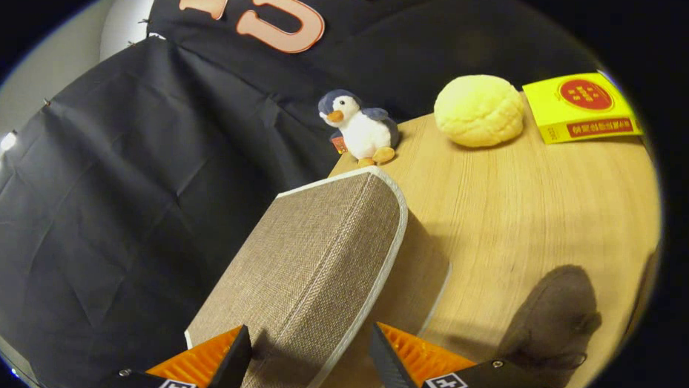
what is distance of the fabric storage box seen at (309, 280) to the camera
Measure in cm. ~13.6 cm
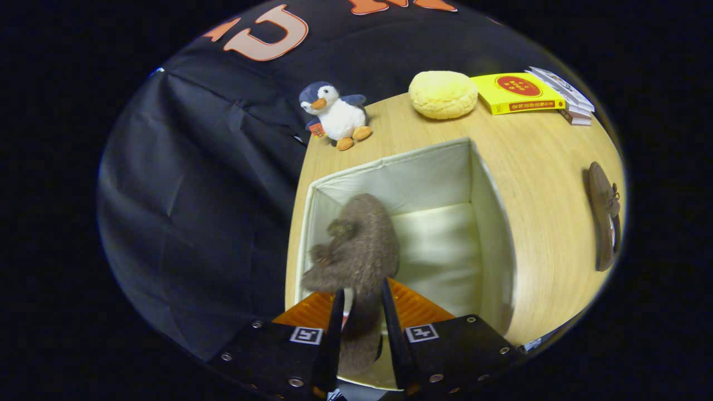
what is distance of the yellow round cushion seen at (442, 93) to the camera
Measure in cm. ~26.9 cm
